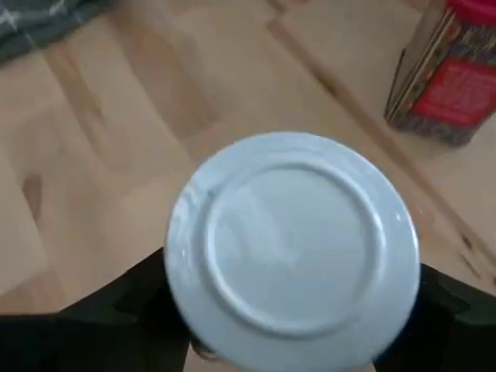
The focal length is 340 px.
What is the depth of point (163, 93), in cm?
20.8
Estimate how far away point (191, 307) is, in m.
0.06
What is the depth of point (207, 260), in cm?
6.5
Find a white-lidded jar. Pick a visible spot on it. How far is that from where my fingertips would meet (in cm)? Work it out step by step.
Where the fingertips would meet: pixel (273, 243), depth ≈ 10.9 cm
White-lidded jar: pixel (293, 247), depth ≈ 6.6 cm
Forward = object depth - fingertip depth = 6.6 - 10.9 = -4.3 cm
Right of the fingertips ≈ 0.0 cm
Down from the fingertips ≈ -0.6 cm
Straight-line distance = √(forward² + right² + down²) = √((-4.3)² + 0.0² + (-0.6)²) = 4.3 cm
